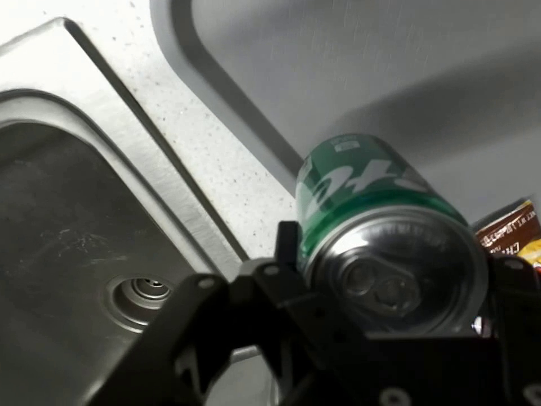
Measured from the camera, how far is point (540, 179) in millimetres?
301

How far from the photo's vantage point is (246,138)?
27.1 cm

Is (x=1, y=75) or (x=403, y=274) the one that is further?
(x=1, y=75)

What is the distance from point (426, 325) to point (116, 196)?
40.8 cm

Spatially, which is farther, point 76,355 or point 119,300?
point 76,355

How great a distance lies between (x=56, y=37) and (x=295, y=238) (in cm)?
20.5

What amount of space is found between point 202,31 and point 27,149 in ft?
0.913

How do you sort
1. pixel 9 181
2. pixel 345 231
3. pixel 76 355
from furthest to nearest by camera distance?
1. pixel 76 355
2. pixel 9 181
3. pixel 345 231

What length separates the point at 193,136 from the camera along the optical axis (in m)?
0.291

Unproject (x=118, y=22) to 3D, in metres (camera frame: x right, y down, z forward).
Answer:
(-0.091, -0.108, 0.250)

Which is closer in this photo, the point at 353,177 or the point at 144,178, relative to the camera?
the point at 353,177

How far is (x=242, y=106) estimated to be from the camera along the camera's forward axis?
267mm

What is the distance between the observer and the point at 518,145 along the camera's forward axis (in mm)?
286

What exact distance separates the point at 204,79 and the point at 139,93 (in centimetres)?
5.1

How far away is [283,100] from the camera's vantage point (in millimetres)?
272

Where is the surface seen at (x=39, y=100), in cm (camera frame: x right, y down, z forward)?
(-15.1, -6.7, 27.9)

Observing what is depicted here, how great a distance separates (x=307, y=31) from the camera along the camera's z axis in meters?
0.248

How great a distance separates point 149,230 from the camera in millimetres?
501

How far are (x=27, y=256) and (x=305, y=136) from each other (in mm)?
414

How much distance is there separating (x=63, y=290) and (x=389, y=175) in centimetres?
53.2

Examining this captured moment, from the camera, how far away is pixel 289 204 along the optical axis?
32.1 centimetres

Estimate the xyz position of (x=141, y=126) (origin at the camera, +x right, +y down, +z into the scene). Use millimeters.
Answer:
(-87, -53, 285)

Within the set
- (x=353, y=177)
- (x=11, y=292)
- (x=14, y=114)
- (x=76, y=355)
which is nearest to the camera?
(x=353, y=177)
